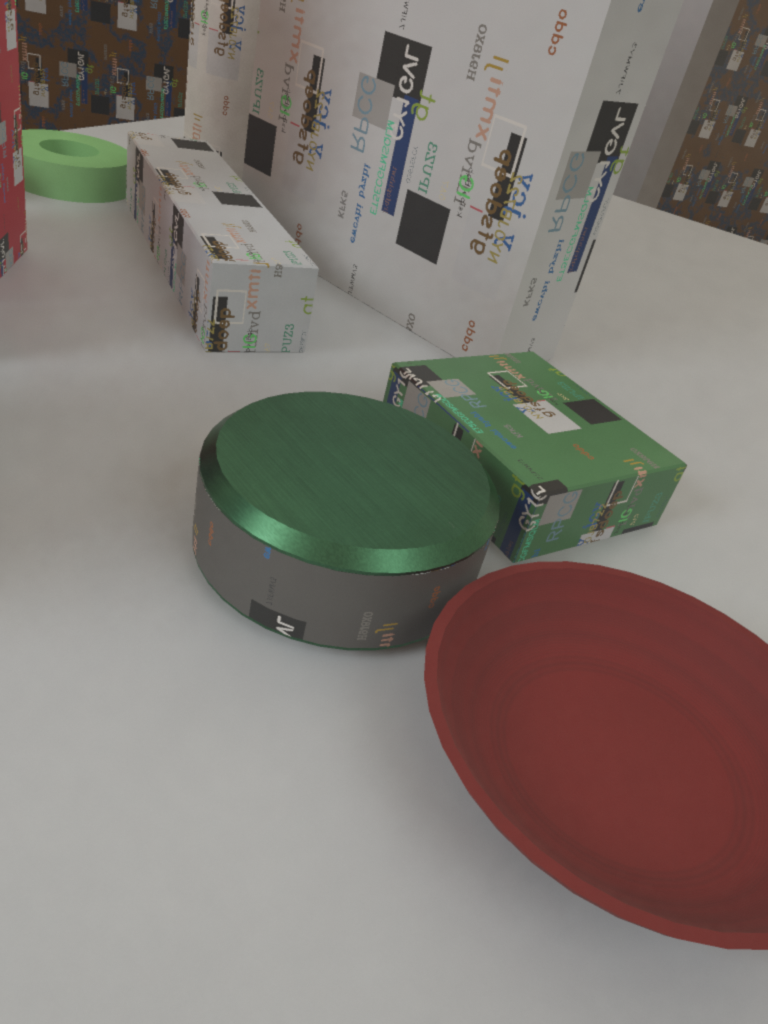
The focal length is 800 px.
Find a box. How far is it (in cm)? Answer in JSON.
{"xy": [219, 247], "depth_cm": 32.1}
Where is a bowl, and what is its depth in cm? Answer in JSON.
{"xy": [614, 741], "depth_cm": 20.1}
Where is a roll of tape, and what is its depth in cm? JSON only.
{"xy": [73, 172], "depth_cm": 43.1}
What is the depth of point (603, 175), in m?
0.34
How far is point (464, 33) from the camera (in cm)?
32.6
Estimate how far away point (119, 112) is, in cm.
228.3
